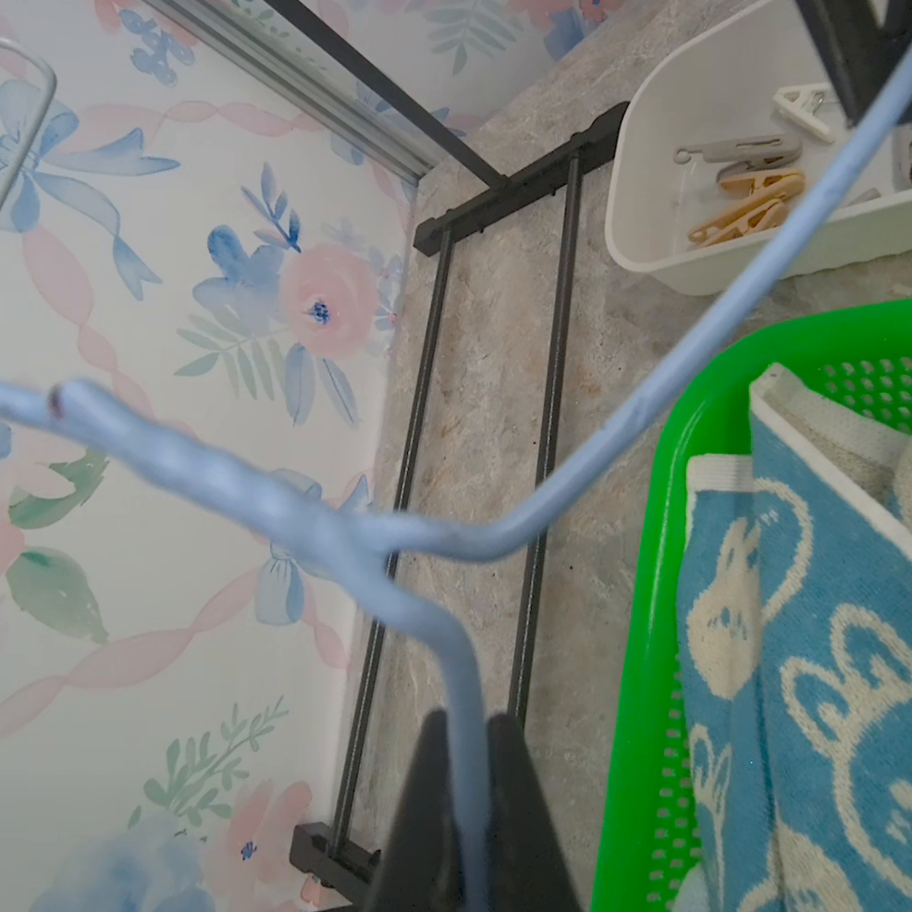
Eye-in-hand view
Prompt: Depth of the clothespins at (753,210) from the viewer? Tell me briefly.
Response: The clothespins at (753,210) lies at roughly 40.9 centimeters from the camera.

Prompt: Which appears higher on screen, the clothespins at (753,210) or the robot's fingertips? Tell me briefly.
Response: The clothespins at (753,210) is higher in the image.

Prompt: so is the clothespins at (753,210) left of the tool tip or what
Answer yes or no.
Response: No.

